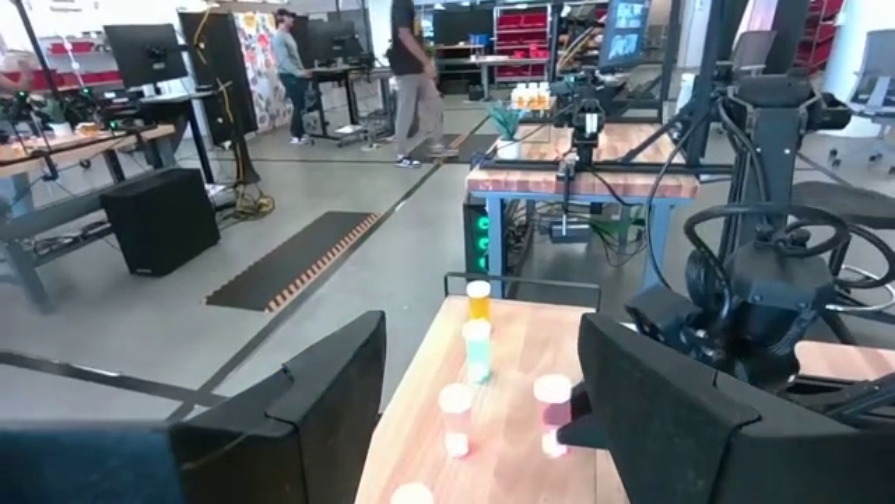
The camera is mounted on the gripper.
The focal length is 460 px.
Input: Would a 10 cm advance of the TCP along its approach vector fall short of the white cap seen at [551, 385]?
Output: yes
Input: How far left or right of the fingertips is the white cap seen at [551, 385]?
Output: right by 6.5 cm
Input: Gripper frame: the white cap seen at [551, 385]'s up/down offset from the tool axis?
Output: down by 15.1 cm
